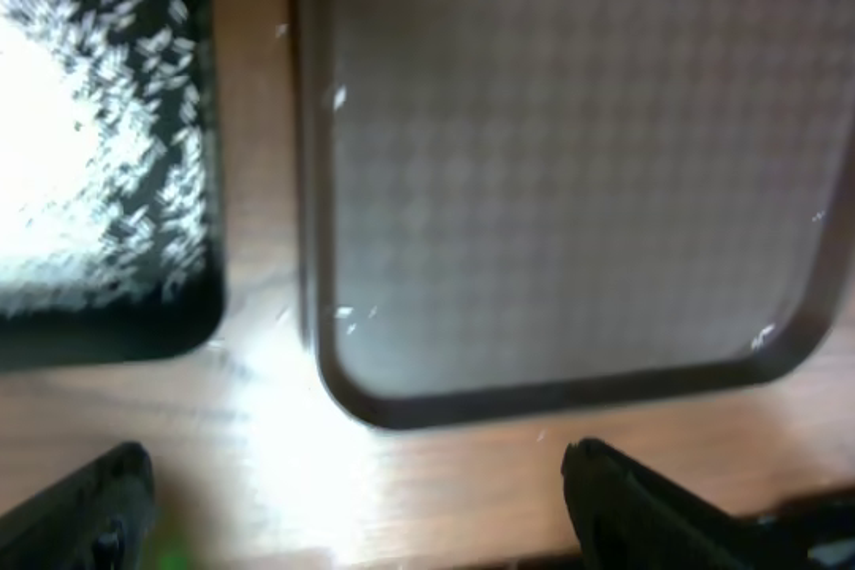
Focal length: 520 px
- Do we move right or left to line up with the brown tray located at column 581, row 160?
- My answer: right.
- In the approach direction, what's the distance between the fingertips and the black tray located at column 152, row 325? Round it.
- 11 cm in the pointing direction.
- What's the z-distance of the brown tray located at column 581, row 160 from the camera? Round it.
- The depth is 24 cm.
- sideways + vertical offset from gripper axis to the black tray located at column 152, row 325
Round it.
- You'd move 8 cm to the left and 3 cm down.
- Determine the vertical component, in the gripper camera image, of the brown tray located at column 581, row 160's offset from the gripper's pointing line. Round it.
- Approximately 2 cm up.
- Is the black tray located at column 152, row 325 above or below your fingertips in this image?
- The black tray located at column 152, row 325 appears above the fingertips in the image.
